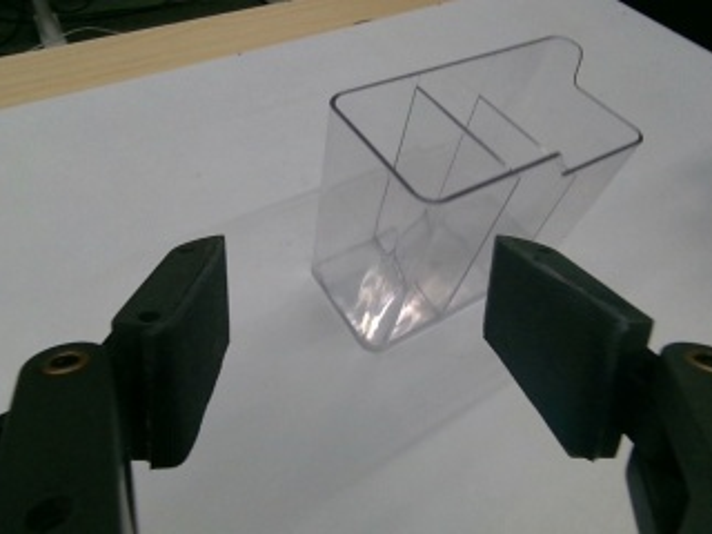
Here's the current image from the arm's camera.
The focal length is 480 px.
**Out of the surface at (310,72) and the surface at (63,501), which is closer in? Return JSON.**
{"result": "surface at (63,501)"}

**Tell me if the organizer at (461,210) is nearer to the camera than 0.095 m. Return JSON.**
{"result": false}

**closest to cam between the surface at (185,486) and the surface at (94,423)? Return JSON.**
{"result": "surface at (94,423)"}

